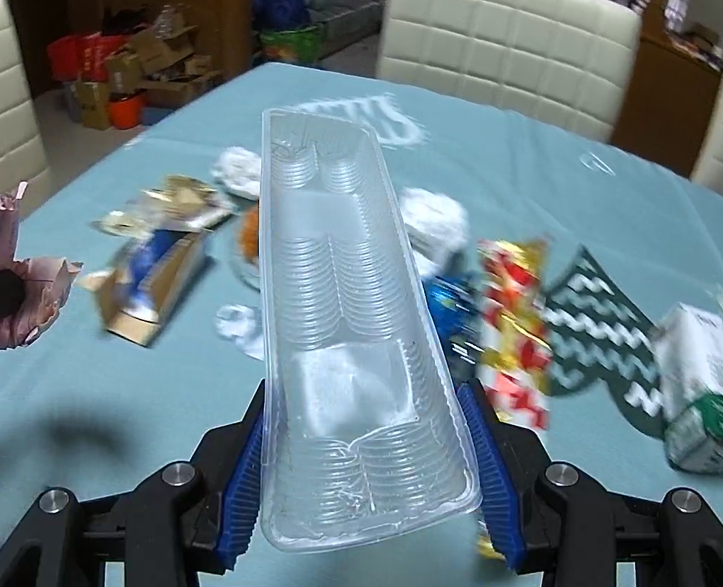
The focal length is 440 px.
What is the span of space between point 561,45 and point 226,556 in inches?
27.95

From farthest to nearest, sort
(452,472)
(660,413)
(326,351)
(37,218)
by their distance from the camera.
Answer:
(37,218)
(660,413)
(326,351)
(452,472)

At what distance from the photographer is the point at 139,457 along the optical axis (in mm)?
178

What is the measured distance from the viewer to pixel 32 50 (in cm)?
225.6

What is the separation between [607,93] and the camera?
540 mm

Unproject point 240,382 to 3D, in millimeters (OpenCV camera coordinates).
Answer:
(-62, 46, 215)

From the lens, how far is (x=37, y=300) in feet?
0.44

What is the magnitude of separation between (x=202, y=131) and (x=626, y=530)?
1.511ft

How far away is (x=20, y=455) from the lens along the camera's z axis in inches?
6.41

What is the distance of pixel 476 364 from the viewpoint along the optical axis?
20.0 cm

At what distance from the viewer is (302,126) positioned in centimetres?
19.1

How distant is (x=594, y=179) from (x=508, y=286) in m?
0.27

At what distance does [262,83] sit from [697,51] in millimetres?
2024

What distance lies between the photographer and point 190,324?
23.8cm

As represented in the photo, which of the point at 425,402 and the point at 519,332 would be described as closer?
the point at 425,402

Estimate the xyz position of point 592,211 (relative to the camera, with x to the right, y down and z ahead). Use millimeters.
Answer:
(218, -77, 368)

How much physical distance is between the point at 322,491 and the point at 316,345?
47 millimetres

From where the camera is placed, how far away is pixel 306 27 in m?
2.32

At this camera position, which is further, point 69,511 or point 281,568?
point 281,568

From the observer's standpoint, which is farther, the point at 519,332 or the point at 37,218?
the point at 37,218

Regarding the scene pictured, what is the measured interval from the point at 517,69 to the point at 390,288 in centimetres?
59.9

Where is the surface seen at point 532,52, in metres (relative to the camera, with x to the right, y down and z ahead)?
(0.259, -0.368, 0.557)

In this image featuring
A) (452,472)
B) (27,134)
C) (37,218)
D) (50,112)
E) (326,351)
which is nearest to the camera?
(452,472)
